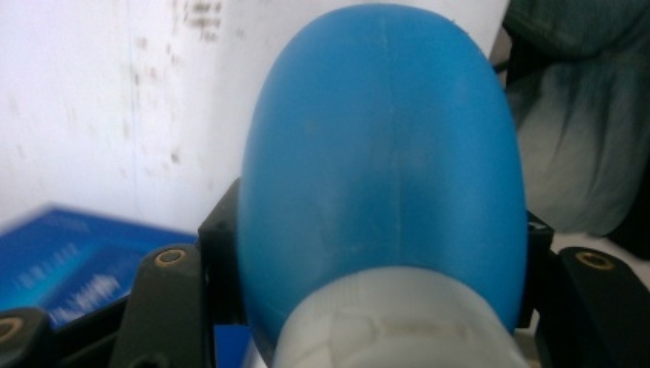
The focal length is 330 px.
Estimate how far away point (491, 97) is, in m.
0.07
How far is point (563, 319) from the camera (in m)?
0.07
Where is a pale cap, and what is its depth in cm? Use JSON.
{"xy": [399, 328], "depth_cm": 5.0}
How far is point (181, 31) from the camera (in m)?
0.27
